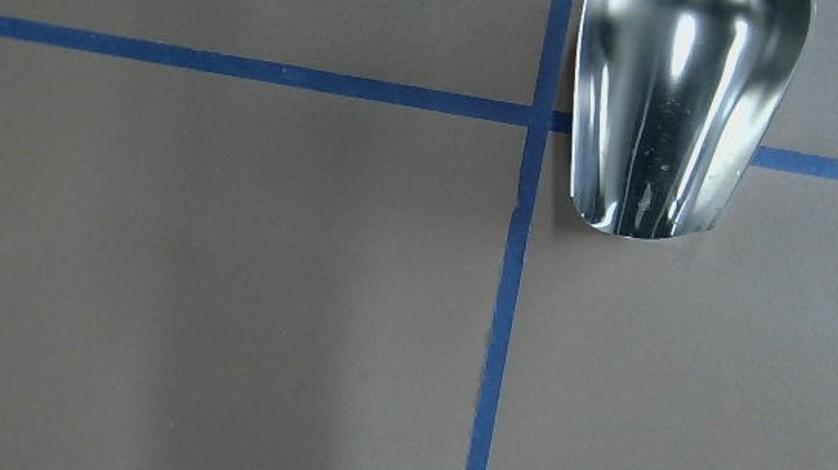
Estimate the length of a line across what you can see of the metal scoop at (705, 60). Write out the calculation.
Real size: about 9.4 cm
Edge pixels: (578, 32), (790, 79)
Apparent size = sqrt((790 - 578)^2 + (79 - 32)^2) = 217 px
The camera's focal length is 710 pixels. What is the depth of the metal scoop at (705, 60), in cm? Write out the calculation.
Distance from the camera = focal length * real size / apparent size = 710 * 9.4 / 217 = 30.8 cm
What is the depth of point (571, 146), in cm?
34.6
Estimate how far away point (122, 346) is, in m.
0.351
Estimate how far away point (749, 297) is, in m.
0.348
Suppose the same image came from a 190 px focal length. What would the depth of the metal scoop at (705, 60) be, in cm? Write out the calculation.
Distance from the camera = focal length * real size / apparent size = 190 * 9.4 / 217 = 8.2 cm
